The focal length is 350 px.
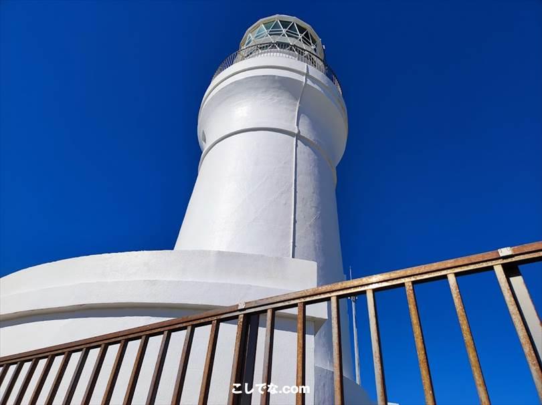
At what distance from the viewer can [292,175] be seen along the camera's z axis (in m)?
6.52

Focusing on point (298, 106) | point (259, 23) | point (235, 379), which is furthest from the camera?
point (259, 23)

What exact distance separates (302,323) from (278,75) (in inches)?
263

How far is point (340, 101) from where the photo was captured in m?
8.27

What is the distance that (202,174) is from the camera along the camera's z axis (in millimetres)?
7480

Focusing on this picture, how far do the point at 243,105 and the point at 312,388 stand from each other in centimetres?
610

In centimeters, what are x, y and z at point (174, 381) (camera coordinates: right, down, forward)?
(-85, 157, 305)

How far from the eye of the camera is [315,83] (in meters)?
7.73

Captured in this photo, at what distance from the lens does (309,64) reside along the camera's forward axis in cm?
873

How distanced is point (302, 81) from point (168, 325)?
21.2 ft

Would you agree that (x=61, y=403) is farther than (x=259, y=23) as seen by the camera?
No

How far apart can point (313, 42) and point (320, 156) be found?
6309 mm

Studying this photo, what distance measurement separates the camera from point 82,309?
3.71 meters

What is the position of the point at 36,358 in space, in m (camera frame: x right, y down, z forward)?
(-1.76, 1.17, 2.61)

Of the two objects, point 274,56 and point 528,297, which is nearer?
point 528,297

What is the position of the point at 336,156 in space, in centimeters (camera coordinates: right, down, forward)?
(157, -111, 830)

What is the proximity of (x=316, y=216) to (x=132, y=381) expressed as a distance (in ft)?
14.9

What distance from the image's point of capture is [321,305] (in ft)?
11.0

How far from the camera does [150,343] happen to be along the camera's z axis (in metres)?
3.33

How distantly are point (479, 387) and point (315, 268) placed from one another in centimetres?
254

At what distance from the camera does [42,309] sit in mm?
3824

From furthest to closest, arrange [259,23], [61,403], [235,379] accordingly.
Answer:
1. [259,23]
2. [61,403]
3. [235,379]

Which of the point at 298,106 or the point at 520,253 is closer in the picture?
the point at 520,253
